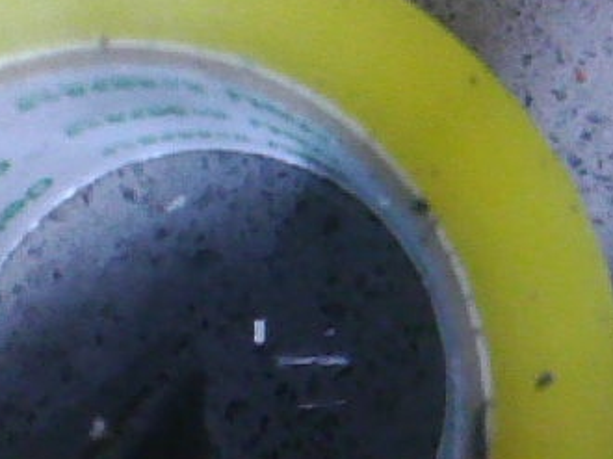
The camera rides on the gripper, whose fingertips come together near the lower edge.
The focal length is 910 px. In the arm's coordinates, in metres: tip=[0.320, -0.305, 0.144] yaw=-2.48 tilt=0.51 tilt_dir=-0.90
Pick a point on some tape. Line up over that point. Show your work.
Tape: at (17, 64)
Spot straight below the gripper: (414, 441)
Gap right in the image ≈ -0.040 m
Gap up in the image ≈ 0.039 m
Image right, in the arm's axes = (cos(yaw), sin(yaw)) = (cos(-2.48), sin(-2.48)) = (-0.789, -0.614)
Image up, in the arm's axes = (-sin(yaw), cos(yaw)) = (0.614, -0.789)
Move = gap right × image right + gap up × image up = -0.040 × (-0.789, -0.614) + 0.039 × (0.614, -0.789) = (0.056, -0.006) m
Target = tip + move = (0.320, -0.305) + (0.056, -0.006) = (0.376, -0.311) m
Length of the move = √(0.056² + (-0.006)²) = 0.056 m
Lined up already (within 0.02 m)? 0.056 ≥ 0.02, so no
